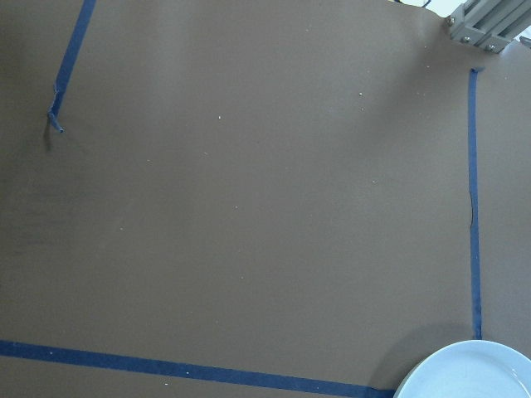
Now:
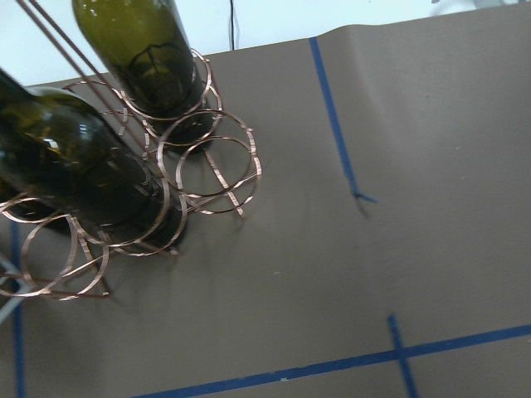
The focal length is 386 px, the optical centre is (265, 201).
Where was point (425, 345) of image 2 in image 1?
[24, 343]
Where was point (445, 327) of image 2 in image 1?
[67, 329]
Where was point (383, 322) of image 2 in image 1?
out of view
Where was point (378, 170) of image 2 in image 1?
[102, 100]
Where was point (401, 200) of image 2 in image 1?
[110, 148]
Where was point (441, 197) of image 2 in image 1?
[163, 166]
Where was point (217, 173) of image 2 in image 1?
out of view
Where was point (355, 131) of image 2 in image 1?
[102, 42]
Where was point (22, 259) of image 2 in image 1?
out of view
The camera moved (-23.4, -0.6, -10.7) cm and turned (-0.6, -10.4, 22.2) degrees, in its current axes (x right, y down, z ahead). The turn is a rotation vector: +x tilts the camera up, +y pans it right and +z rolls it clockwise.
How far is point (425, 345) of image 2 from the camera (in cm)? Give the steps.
Same point in image 1: (24, 343)
Lens distortion: small
Without the rotation = (24, 343) rotated by (0.6, 10.4, -22.2) degrees = (174, 389)
Shift in x = 174 - 425 = -251 px
Pixels from centre = 174 - 265 = -91 px
Depth = (focal length × move right - pixels from centre × move ahead) / shift = (386 × (-23.4) - (-91) × (-10.7)) / (-251) = (-9032.4 - 973.7) / (-251) = -10006.1 / (-251) = 39.9 cm
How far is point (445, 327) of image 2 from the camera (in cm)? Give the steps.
Same point in image 1: (67, 329)
Lens distortion: small
Without the rotation = (67, 329) rotated by (0.6, 10.4, -22.2) degrees = (204, 365)
Shift in x = 204 - 445 = -241 px
Pixels from centre = 204 - 265 = -61 px
Depth = (focal length × move right - pixels from centre × move ahead) / shift = (386 × (-23.4) - (-61) × (-10.7)) / (-241) = (-9032.4 - 652.7) / (-241) = -9685.1 / (-241) = 40.2 cm
